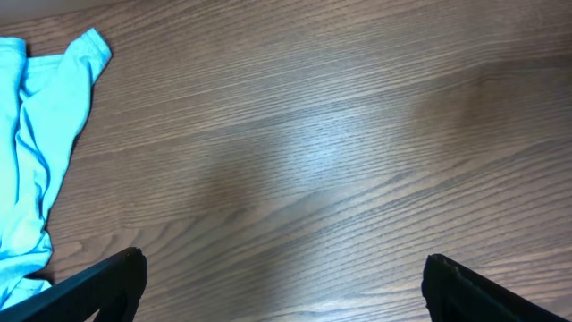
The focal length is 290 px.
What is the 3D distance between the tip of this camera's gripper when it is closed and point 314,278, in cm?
24.6

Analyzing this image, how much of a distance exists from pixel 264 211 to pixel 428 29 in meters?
0.28

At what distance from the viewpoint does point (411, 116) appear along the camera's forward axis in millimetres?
327

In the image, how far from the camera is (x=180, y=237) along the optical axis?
32.0 centimetres

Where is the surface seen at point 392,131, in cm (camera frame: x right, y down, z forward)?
(11.9, -3.5, 32.6)

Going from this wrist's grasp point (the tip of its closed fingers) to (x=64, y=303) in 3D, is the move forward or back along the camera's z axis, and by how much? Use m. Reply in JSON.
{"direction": "back", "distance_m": 0.033}

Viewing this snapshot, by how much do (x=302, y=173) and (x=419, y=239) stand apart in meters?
0.15

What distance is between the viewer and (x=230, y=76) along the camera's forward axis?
32.6 cm

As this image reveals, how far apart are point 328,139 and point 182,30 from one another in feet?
0.68

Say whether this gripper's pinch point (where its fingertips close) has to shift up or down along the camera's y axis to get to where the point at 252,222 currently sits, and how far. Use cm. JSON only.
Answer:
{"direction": "down", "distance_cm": 3.3}

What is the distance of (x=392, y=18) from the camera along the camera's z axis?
0.33 m

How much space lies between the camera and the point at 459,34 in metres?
0.33

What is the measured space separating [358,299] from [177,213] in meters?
0.22

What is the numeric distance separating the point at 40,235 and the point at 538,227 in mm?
549

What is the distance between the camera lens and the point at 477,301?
70 mm

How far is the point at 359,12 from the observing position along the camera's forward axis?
330 mm

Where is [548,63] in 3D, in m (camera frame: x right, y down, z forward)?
(0.300, -0.114, 0.331)

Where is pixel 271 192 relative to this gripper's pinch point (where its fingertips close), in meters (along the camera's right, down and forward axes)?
(-0.017, 0.000, 0.227)

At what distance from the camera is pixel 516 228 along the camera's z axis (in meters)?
0.33

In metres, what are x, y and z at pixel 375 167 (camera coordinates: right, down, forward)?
(0.099, 0.007, 0.325)

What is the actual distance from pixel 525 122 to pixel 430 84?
11.8 cm

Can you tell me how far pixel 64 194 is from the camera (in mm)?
320
